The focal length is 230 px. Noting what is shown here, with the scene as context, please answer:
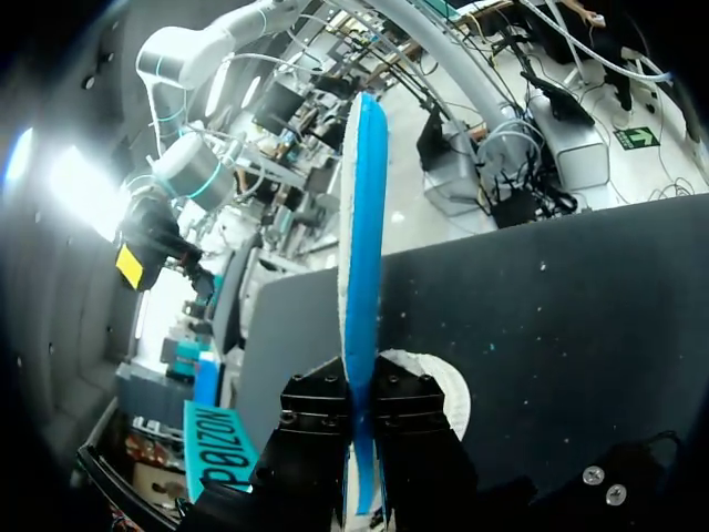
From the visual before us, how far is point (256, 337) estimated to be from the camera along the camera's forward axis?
53.1cm

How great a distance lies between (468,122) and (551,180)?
37.34 inches

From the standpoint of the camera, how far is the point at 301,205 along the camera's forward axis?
2.232 m

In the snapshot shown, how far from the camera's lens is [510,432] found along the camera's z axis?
0.100 meters

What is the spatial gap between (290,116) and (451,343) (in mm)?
2322

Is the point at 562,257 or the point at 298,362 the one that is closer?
the point at 562,257

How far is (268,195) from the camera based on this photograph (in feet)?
12.658

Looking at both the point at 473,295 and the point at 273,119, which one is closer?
the point at 473,295

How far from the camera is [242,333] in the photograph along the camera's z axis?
111.7 cm

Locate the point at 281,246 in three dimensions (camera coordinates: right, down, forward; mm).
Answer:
(-1174, -398, 3154)

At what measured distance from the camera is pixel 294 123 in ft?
5.948

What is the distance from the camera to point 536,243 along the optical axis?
132 millimetres

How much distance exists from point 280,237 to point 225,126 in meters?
4.882

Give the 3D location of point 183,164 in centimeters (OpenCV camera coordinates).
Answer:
(-31.0, -18.8, 27.6)

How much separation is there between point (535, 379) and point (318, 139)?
2.235m

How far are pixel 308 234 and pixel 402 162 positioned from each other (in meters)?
1.233

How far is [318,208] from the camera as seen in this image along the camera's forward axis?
2301 millimetres

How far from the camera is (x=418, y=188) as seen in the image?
1.440m

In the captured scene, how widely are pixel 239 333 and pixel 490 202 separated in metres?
1.342

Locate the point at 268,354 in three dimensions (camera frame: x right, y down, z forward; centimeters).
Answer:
(-19.7, 16.2, 43.1)

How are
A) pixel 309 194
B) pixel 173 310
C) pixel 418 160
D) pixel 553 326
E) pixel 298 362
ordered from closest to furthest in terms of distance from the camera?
pixel 553 326, pixel 298 362, pixel 418 160, pixel 309 194, pixel 173 310

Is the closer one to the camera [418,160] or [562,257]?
[562,257]

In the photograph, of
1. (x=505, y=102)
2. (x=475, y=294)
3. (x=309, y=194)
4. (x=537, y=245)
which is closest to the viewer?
(x=537, y=245)
